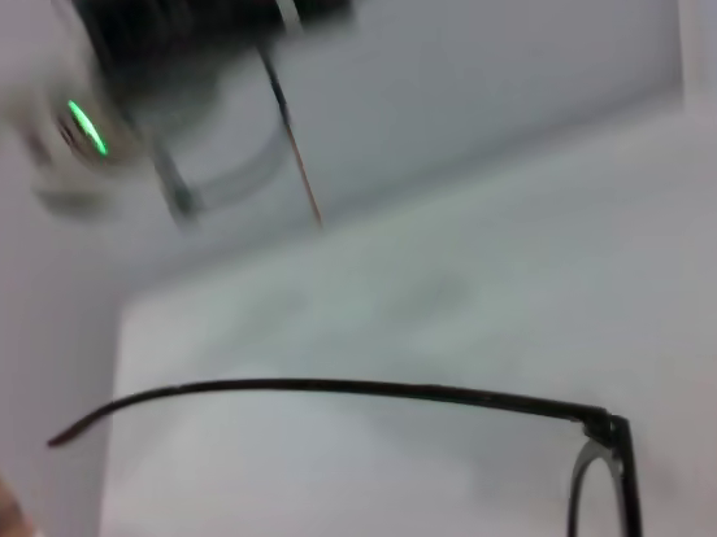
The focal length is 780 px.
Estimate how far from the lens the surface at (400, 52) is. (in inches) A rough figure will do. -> 28
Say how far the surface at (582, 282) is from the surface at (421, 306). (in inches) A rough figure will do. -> 5
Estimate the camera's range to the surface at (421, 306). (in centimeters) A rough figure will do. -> 62
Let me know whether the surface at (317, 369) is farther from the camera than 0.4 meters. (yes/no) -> Yes
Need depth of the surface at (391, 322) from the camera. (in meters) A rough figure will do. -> 0.62
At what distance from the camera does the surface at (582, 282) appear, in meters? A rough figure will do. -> 0.60
